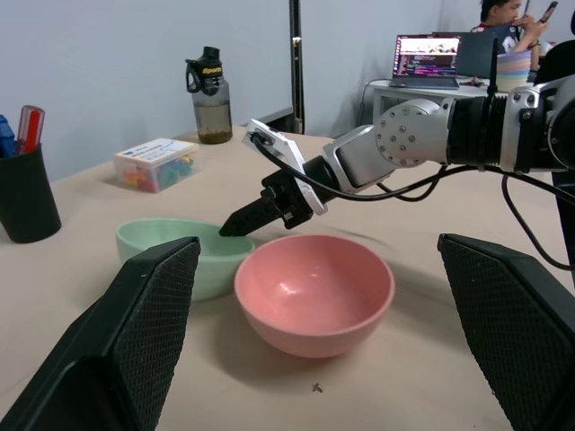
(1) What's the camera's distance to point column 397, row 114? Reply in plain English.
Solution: 31.2 centimetres.
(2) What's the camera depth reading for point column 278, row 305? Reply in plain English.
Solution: Maybe 32.9 centimetres.
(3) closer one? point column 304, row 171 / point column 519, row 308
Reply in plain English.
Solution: I'd say point column 519, row 308.
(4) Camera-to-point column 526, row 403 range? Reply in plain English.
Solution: The depth is 6.6 centimetres.
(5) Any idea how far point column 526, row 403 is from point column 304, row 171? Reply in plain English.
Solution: Roughly 30.3 centimetres in a straight line.
